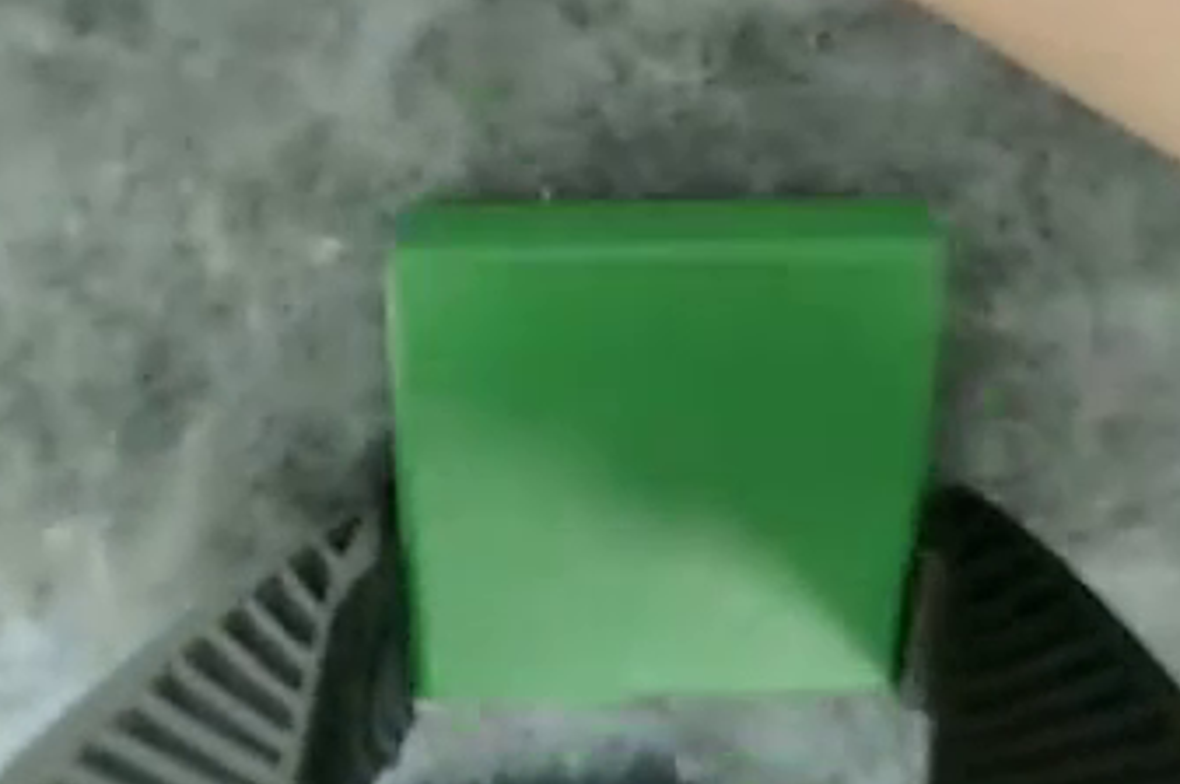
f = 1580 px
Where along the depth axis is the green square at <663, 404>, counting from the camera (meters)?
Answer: Looks like 0.106 m.
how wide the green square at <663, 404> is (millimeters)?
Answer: About 36 mm across.
